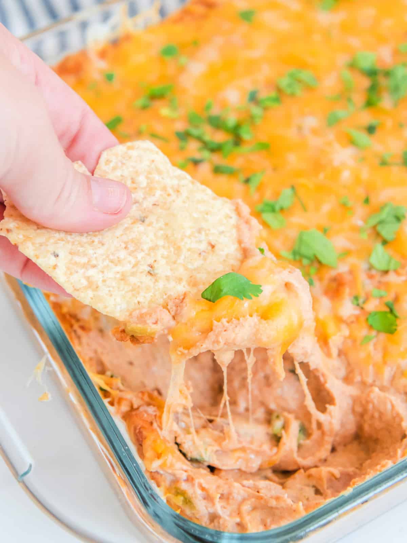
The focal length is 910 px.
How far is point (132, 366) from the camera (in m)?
0.349
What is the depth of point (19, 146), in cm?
26.0
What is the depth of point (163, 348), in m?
0.349
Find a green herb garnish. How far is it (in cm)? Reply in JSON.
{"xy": [232, 287], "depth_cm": 28.6}
